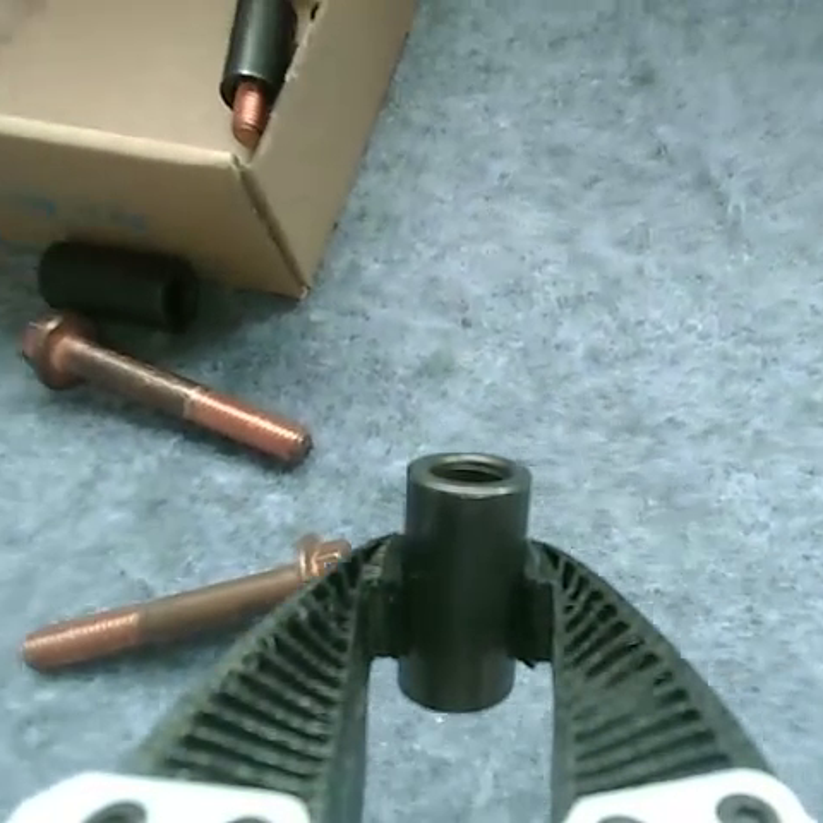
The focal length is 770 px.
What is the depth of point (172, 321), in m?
0.195
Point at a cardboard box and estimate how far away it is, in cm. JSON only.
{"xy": [117, 153], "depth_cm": 16.3}
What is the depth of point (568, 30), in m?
0.238
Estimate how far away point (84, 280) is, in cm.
19.3
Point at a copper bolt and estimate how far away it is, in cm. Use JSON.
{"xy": [60, 347], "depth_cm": 18.8}
